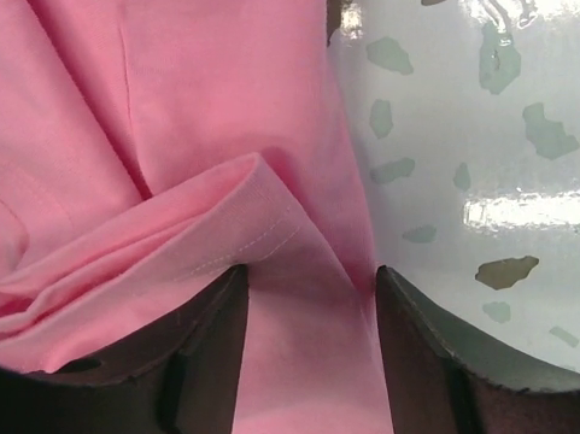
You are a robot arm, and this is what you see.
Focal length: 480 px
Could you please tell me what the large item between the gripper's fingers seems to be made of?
It seems to be made of soft woven or knitted fabric.
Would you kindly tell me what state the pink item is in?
Loosely folded and creased
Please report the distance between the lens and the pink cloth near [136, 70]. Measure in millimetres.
144 mm
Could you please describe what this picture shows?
A creased pink piece of fabric lies on a shiny pale surface with grey-green and brown patches, with two dark gripper fingers at the bottom of the view.
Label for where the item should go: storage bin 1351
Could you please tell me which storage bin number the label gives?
The label gives storage bin 1351.
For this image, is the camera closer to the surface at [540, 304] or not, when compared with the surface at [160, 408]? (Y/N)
N
